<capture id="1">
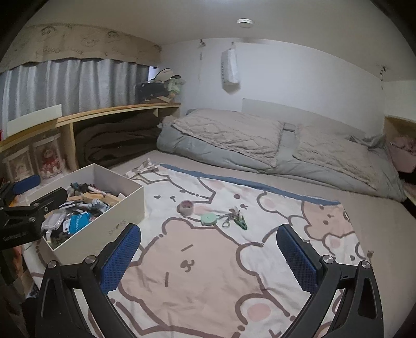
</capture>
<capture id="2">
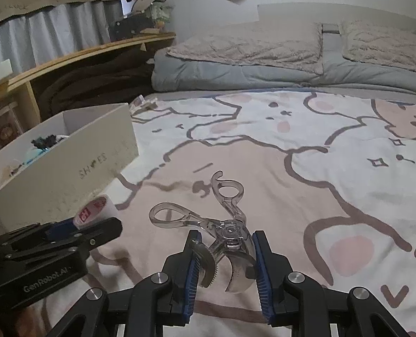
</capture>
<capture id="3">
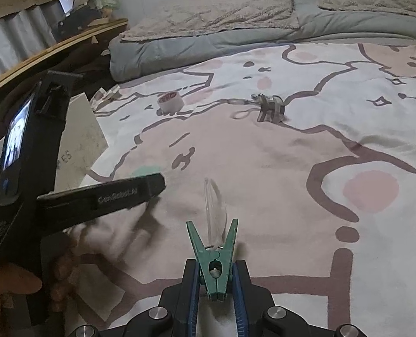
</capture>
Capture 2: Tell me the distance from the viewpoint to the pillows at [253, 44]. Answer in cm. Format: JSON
{"value_cm": 82.3}
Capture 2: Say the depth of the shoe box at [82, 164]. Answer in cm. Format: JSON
{"value_cm": 30.7}
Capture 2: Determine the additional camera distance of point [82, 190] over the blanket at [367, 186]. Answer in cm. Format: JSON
{"value_cm": 10.1}
